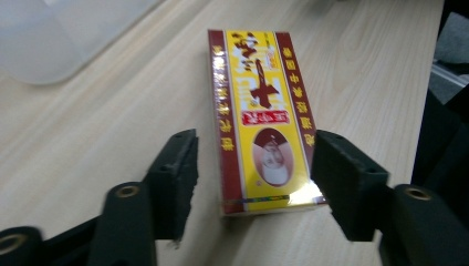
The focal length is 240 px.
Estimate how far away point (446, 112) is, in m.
0.277
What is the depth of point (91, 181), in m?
0.135
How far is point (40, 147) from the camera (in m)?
0.139
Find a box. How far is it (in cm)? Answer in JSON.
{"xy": [264, 122], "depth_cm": 13.6}
